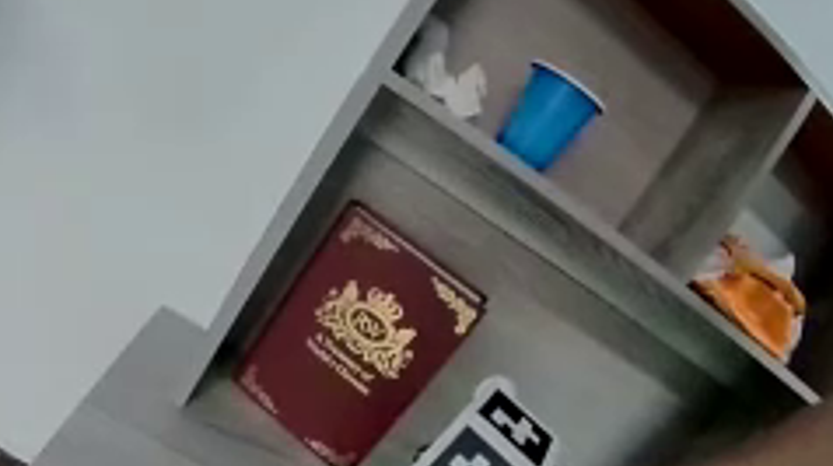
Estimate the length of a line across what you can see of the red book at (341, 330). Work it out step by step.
Physical size ~ 16.3 cm
Endpoints: (286, 287), (421, 392)
Apparent size = sqrt((421 - 286)**2 + (392 - 287)**2) = 171 px
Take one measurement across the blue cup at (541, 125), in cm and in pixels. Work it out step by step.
Physical size ~ 8.0 cm
Endpoints: (519, 160), (573, 78)
Apparent size = sqrt((573 - 519)**2 + (160 - 78)**2) = 98 px
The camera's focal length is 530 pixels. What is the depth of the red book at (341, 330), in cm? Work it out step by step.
Depth = focal length * physical size / apparent size = 530 * 16.3 / 171 = 50.5 cm
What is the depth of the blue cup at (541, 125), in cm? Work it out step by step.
Depth = focal length * physical size / apparent size = 530 * 8.0 / 98 = 43.3 cm
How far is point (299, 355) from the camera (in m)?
0.511
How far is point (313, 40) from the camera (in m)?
0.486
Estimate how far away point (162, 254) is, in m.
0.558
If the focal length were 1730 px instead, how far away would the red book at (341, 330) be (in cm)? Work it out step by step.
Depth = focal length * physical size / apparent size = 1730 * 16.3 / 171 = 164.9 cm
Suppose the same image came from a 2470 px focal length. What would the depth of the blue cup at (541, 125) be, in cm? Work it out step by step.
Depth = focal length * physical size / apparent size = 2470 * 8.0 / 98 = 201.6 cm
